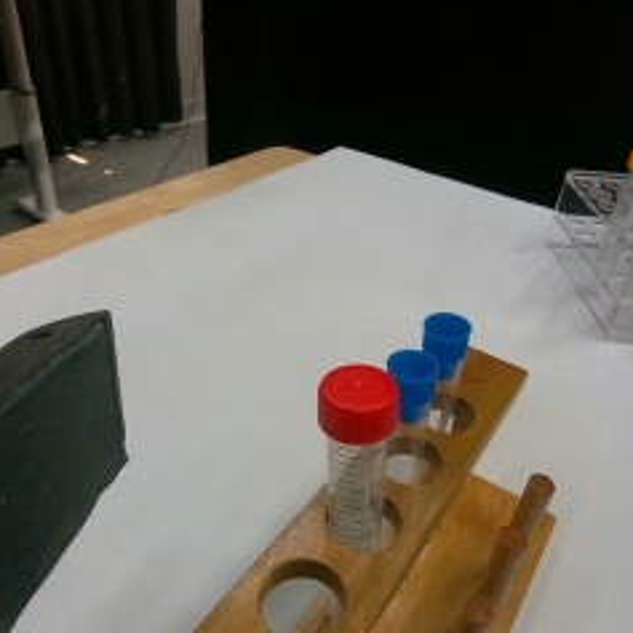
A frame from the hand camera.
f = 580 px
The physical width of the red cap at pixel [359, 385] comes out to 2.0cm.
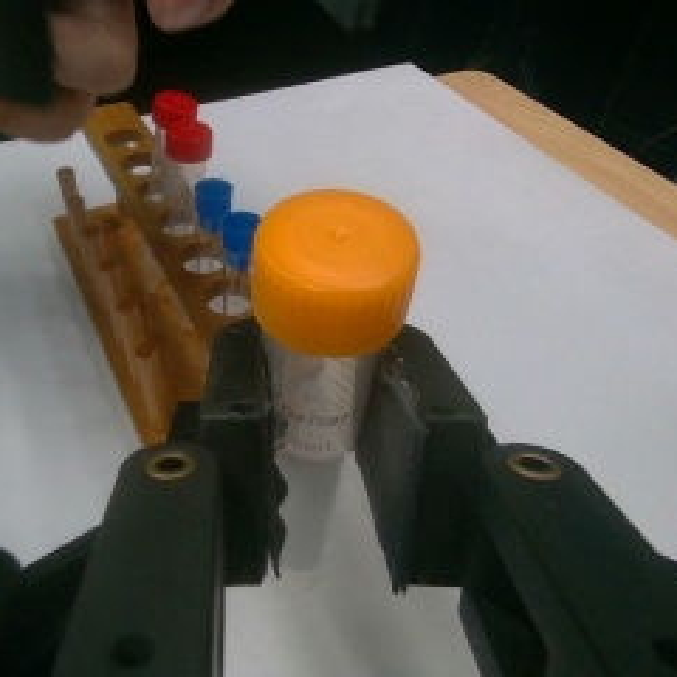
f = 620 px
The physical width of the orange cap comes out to 1.7cm.
